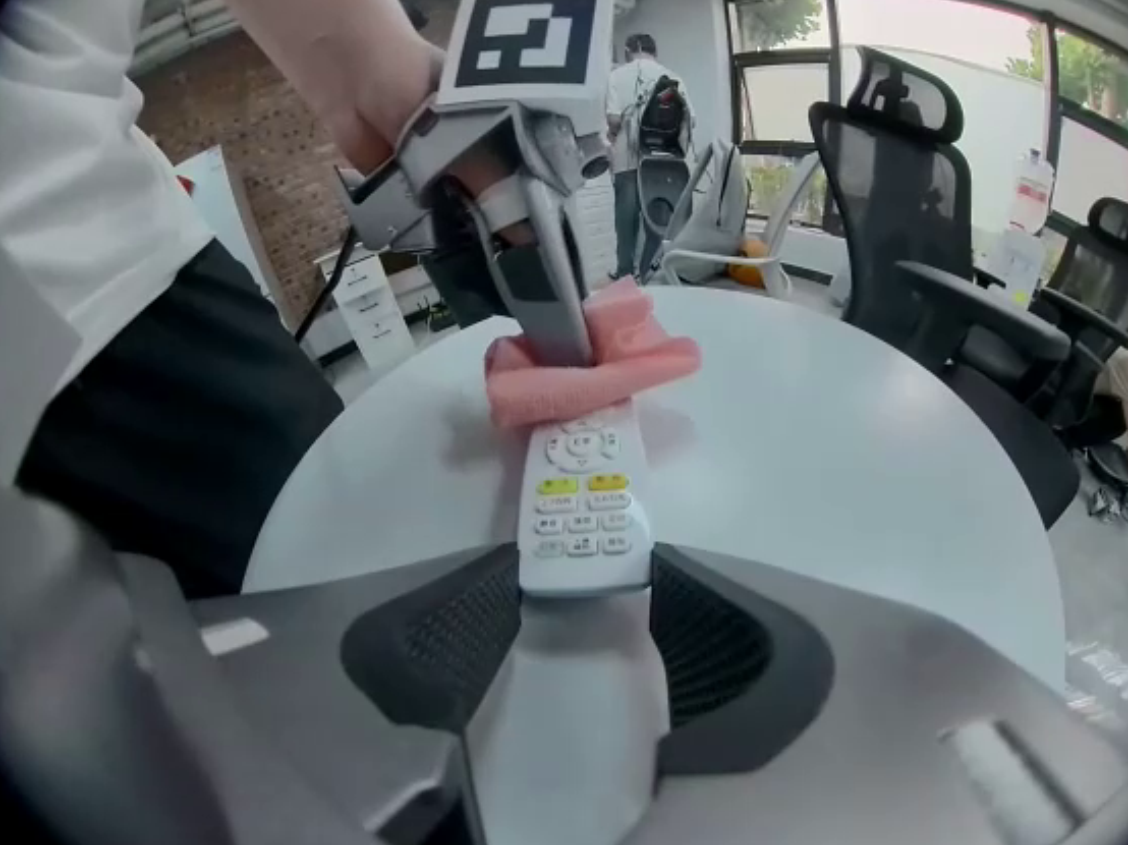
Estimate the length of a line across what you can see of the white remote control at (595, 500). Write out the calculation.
Actual span ≈ 4.6 cm
Endpoints: (521, 504), (637, 498)
Span in the image = sqrt((637 - 521)^2 + (504 - 498)^2) = 116 px
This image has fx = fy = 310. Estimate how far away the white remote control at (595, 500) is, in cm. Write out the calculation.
Distance from the camera = focal length * actual span / span in the image = 310 * 4.6 / 116 = 12.3 cm
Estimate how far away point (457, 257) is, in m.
0.144
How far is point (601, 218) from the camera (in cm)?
216.1
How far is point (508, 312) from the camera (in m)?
0.161
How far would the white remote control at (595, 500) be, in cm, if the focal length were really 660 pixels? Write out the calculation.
Distance from the camera = focal length * actual span / span in the image = 660 * 4.6 / 116 = 26.2 cm
